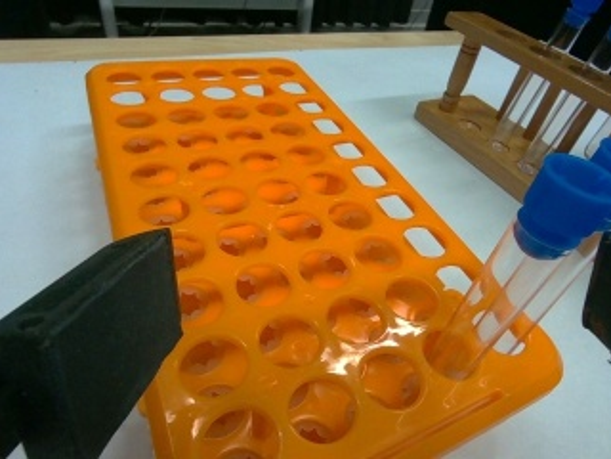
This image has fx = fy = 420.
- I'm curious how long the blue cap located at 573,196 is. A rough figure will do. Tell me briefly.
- Roughly 2 cm at its longest.
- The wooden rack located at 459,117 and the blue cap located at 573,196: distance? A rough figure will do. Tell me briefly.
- That's roughly 27 cm.
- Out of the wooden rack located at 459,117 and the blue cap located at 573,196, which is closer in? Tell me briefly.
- The blue cap sits closer.
